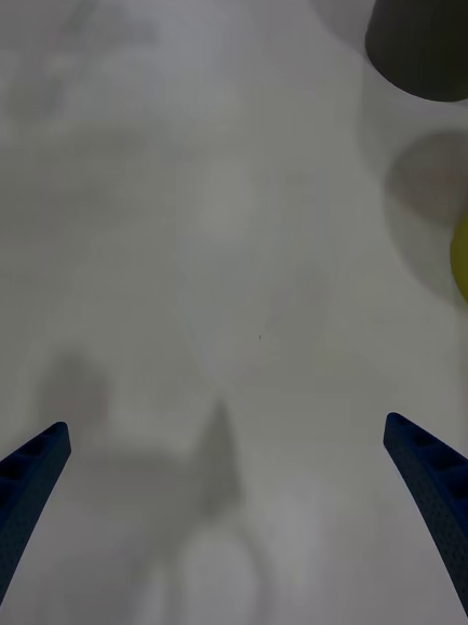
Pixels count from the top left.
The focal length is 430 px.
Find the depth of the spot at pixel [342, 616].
284mm
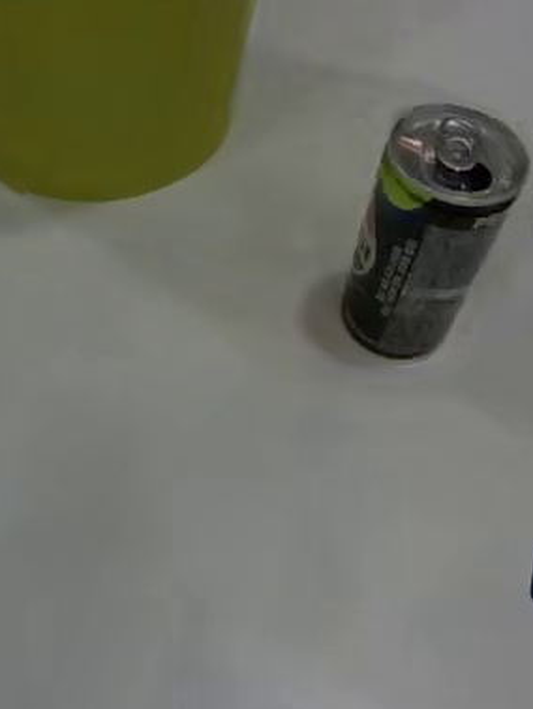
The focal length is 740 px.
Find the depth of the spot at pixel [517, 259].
381mm
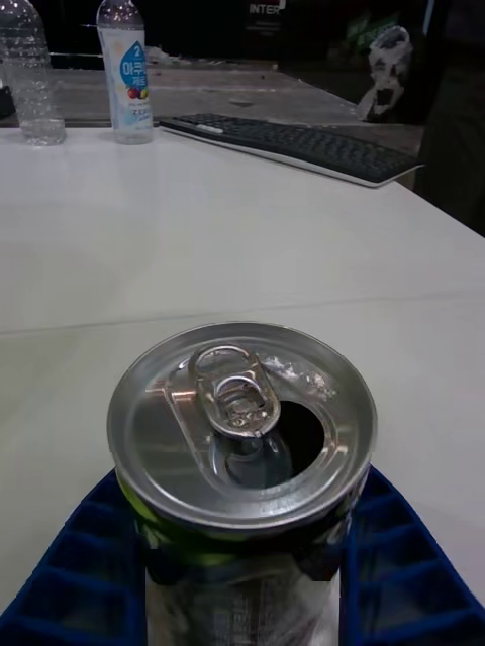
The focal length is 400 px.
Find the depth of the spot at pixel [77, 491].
170mm
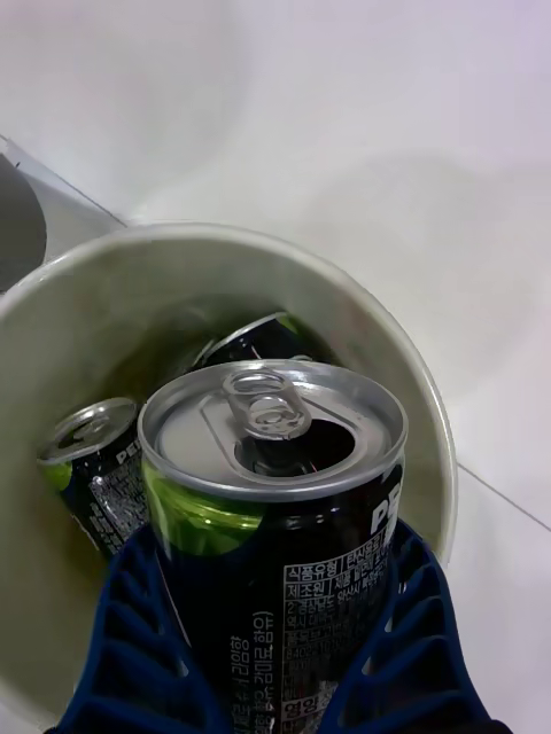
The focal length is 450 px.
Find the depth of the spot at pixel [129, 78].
405mm
